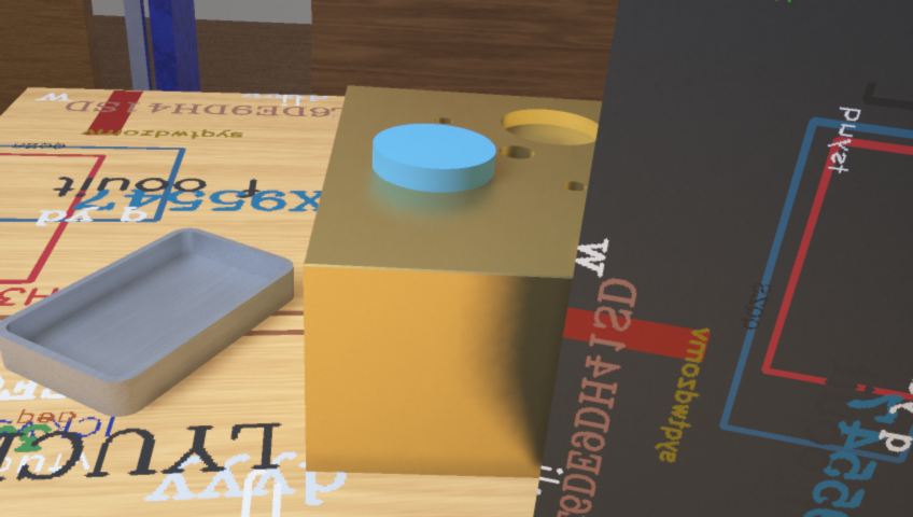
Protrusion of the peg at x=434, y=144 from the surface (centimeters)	0.8
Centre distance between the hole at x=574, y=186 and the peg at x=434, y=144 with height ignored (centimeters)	4.9
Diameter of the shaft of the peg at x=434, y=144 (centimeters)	4.2
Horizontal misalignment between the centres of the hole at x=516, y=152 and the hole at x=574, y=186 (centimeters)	3.4
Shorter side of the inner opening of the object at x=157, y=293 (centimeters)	5.6
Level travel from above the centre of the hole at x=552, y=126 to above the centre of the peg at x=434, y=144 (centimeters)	7.1
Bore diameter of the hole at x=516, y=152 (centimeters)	1.3
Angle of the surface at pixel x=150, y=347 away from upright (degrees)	90
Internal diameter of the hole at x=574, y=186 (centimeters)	0.8
